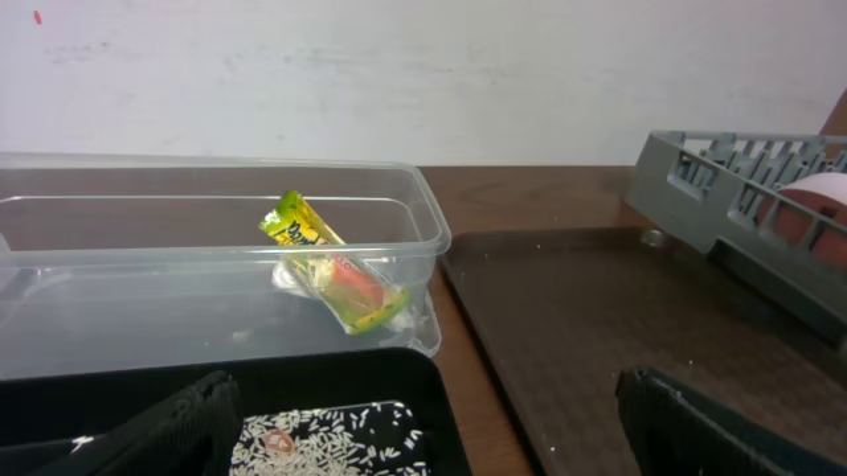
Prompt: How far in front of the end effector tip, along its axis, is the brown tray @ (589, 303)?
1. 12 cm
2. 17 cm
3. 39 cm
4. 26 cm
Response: 4.

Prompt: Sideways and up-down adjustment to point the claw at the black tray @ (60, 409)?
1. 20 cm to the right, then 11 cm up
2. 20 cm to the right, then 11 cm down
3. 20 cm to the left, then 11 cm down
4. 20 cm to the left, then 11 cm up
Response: 3.

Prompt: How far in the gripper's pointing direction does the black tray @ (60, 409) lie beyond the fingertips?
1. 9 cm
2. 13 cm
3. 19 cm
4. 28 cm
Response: 1.

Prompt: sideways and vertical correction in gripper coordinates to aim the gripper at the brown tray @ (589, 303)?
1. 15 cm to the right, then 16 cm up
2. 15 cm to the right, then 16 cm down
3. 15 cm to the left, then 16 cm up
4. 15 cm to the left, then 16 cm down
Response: 2.

